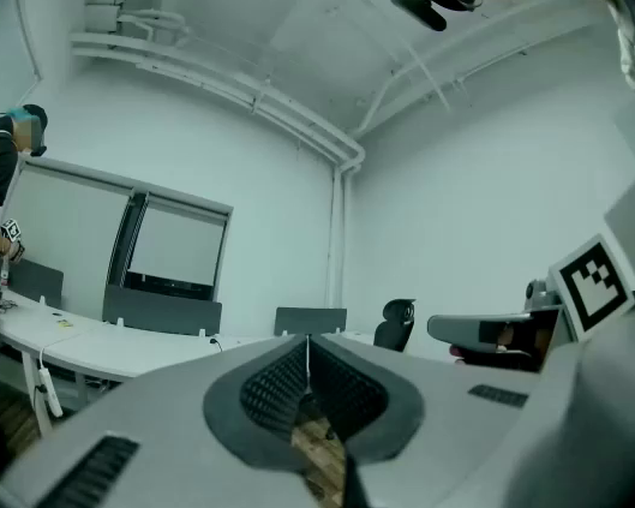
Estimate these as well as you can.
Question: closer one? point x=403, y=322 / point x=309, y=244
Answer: point x=403, y=322

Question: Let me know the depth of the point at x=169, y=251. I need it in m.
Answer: 1.17 meters

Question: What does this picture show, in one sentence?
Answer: It shows a wide-angle view from a gripper in a white-walled office with desks, grey divider panels and chairs.

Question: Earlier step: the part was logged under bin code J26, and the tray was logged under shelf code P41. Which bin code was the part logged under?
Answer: The part was logged under bin code J26.

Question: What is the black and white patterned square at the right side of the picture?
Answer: A printed fiducial marker

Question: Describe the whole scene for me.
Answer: The view is from a gripper, whose two dark, textured fingers point into a white-walled office with pipes running along the walls and near the ceiling. White desks with grey divider panels stand along the wall by a window, and a person wearing a cap is at the left edge. A black and white square marker is on the right.

